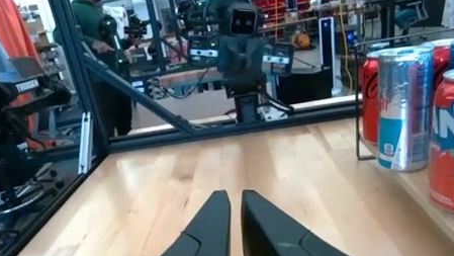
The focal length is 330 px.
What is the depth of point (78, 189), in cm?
63.1
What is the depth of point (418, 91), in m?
0.34
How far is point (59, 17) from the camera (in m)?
0.68
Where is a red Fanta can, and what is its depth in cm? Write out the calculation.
Position in the image: (370, 66)
Edges: (367, 140), (371, 51)
Span in pixels = sqrt((371 - 367)^2 + (140 - 51)^2) = 89 px
Physical span: about 12.4 cm
Depth = focal length * physical span / span in pixels = 330 * 12.4 / 89 = 46.0 cm
